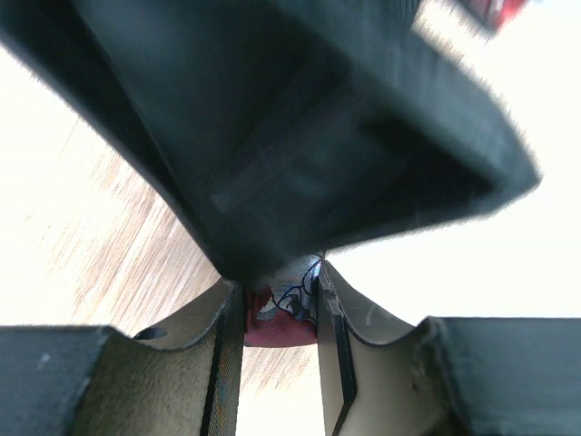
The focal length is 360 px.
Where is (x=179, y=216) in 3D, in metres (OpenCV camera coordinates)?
(-0.026, -0.001, 0.082)

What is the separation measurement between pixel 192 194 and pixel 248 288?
58 mm

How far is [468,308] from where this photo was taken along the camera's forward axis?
0.160 m

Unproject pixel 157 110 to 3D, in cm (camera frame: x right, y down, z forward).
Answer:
(-2.3, -1.9, 6.0)

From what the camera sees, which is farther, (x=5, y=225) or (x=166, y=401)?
(x=5, y=225)

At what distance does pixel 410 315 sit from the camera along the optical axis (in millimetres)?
160

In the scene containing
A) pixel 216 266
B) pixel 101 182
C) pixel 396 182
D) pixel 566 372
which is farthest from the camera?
pixel 101 182

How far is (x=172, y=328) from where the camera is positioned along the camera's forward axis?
77mm

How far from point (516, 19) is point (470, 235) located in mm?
91

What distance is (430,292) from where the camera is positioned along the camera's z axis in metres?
0.158

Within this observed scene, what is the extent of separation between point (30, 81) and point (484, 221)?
0.198 meters

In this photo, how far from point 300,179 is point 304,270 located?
6.2 cm

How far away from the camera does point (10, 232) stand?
0.149m

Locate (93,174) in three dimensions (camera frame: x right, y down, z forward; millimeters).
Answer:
(-82, -19, 147)

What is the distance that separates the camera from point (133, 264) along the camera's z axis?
0.153 meters

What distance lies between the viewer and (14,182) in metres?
0.146

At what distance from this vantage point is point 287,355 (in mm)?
160

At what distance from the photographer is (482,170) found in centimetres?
4.8

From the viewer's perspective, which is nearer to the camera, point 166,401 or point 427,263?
point 166,401

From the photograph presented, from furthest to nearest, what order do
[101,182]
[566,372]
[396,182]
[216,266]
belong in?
[101,182] > [216,266] > [396,182] > [566,372]

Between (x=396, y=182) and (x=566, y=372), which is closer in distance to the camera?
(x=566, y=372)

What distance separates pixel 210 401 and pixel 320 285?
0.054 meters

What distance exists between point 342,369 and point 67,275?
0.433ft
